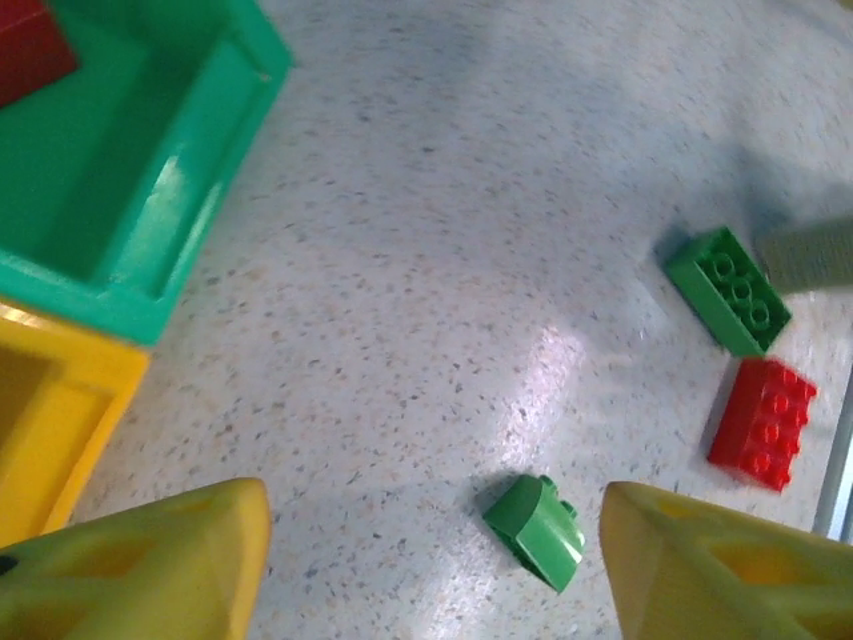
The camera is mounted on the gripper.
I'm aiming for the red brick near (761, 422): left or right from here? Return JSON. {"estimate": "right"}
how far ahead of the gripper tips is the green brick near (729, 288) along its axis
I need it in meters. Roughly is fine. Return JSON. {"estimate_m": 0.18}
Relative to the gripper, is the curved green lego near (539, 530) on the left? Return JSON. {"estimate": false}
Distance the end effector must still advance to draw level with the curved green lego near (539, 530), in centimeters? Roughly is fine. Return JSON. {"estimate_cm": 8}
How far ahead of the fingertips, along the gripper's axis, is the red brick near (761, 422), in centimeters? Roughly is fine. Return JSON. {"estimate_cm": 15}
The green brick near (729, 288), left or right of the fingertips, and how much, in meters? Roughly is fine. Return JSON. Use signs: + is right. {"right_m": 0.15}
